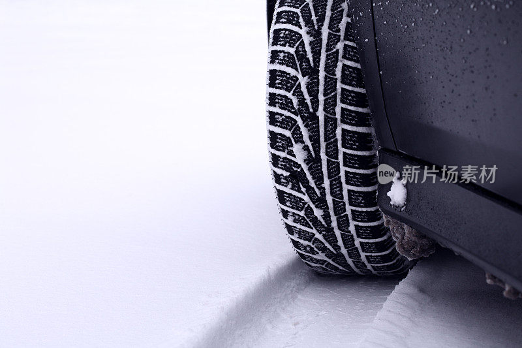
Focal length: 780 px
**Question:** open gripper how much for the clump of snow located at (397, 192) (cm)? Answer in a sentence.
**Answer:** Width-wise, the clump of snow located at (397, 192) comes in at 3.8 cm.

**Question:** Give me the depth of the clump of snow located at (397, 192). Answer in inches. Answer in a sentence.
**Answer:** From where the picture was taken, the clump of snow located at (397, 192) is about 58.9 in away.

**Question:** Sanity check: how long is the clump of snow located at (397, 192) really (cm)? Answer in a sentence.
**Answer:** A ruler laid along the clump of snow located at (397, 192) would read about 6.5 cm.

